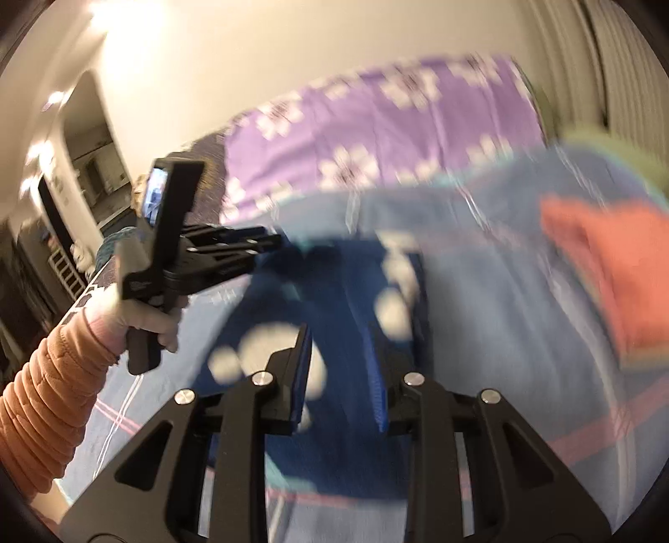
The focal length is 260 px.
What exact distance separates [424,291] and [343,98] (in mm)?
946

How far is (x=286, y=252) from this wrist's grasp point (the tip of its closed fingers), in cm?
19.2

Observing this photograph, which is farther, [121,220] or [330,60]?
[121,220]

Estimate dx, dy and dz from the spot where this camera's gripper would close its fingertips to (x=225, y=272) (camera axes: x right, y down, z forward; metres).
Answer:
(-0.091, -0.030, 0.068)

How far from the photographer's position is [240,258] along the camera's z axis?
0.678ft

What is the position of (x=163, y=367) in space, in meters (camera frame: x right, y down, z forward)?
(-0.282, 0.169, 0.328)

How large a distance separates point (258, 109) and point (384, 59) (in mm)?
637

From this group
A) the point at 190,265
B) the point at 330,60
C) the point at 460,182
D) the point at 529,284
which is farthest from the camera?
the point at 330,60

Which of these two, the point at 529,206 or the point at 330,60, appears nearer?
the point at 529,206

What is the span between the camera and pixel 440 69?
765 mm

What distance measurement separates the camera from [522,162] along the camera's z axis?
513mm

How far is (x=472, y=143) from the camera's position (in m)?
0.798

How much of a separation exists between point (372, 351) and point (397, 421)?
3.4 cm

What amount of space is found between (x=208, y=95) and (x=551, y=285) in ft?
5.170

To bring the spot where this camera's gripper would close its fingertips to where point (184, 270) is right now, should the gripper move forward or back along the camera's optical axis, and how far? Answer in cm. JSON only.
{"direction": "forward", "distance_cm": 4.2}

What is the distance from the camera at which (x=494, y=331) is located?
0.216m

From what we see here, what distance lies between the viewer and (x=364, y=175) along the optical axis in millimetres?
925

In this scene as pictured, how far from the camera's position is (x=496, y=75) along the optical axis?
689 mm

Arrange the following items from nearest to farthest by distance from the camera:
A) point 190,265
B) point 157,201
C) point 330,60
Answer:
point 157,201 < point 190,265 < point 330,60

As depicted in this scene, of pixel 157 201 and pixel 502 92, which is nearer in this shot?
pixel 157 201

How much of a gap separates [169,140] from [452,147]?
155.0 centimetres

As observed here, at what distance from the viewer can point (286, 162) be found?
1.016m

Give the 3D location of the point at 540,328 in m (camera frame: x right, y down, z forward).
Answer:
(0.207, 0.064, 0.191)

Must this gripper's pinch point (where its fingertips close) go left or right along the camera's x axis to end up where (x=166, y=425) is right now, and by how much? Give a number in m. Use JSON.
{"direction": "left", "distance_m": 0.052}

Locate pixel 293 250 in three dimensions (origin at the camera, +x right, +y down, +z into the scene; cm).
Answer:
(-4.9, -1.7, 30.3)

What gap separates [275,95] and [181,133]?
64.2 cm

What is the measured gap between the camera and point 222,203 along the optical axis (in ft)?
3.636
